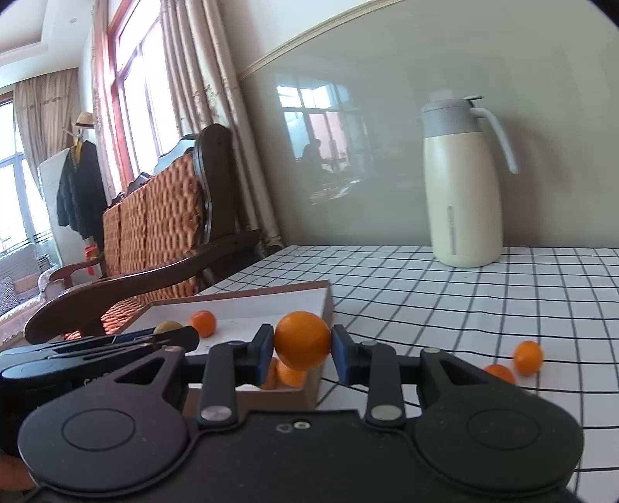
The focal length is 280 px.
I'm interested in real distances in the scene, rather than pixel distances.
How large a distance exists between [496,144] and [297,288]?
448 mm

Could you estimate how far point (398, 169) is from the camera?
1.889ft

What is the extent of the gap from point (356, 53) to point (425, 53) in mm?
163

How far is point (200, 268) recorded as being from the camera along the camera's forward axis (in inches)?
26.75

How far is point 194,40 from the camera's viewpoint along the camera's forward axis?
70.3 centimetres

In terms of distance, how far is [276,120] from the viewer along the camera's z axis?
2.413 ft

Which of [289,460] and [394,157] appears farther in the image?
[394,157]

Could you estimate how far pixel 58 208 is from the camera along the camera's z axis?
1.774m

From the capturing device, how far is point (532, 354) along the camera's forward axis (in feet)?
0.594

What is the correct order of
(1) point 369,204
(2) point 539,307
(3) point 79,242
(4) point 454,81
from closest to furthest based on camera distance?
(2) point 539,307 → (4) point 454,81 → (1) point 369,204 → (3) point 79,242

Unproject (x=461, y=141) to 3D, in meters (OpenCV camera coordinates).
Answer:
(0.239, -0.184, 0.361)

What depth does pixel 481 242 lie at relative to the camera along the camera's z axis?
0.395m

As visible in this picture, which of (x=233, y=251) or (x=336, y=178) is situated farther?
(x=233, y=251)

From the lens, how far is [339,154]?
0.655m

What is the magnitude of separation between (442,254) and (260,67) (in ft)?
2.300

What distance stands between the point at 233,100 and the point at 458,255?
28.44 inches

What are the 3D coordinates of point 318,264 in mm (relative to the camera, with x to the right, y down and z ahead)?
(32, 4, 613)
